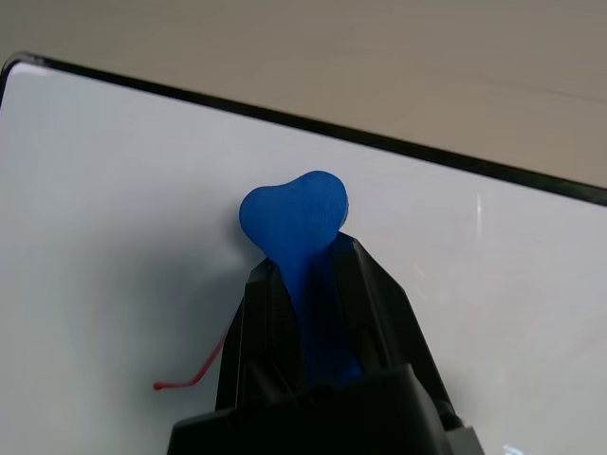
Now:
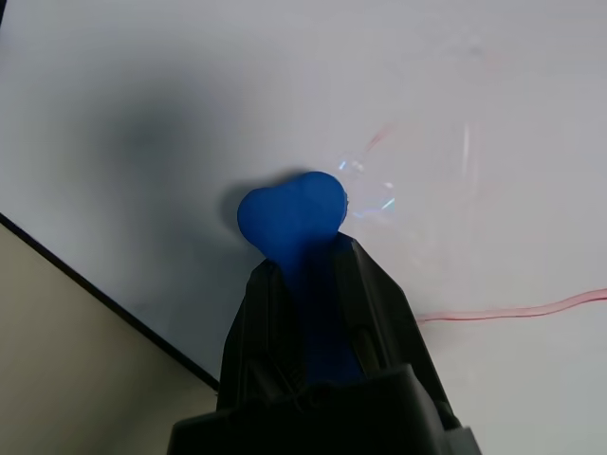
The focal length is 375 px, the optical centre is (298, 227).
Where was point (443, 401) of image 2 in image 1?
on the gripper
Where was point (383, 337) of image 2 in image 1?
on the gripper
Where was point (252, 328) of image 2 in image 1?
on the gripper
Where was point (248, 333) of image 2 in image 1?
on the gripper
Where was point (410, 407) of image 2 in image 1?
on the gripper
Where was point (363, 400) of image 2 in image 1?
on the gripper
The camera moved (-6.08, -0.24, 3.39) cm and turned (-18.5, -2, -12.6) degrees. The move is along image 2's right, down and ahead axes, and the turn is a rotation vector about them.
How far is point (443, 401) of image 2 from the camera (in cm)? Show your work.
Same point in image 1: it moves with the camera, so can't triangulate
Depth ≈ 7.0 cm
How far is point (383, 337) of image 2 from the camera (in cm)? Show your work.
Same point in image 1: it moves with the camera, so can't triangulate
Depth ≈ 8.1 cm
